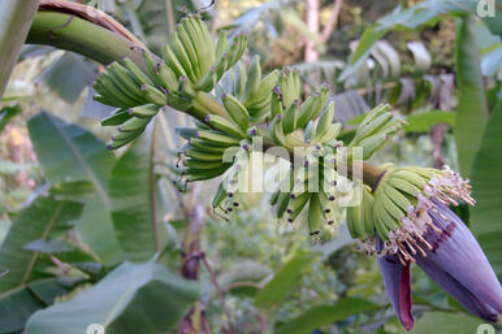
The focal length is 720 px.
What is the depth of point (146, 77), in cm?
115.4
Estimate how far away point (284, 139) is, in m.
1.154
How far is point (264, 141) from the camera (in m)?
1.150
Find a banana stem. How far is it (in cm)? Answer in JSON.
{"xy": [82, 38], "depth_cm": 109.5}
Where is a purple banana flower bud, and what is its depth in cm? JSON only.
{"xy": [438, 254], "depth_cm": 111.9}
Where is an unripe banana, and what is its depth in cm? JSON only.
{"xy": [200, 42], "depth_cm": 125.1}
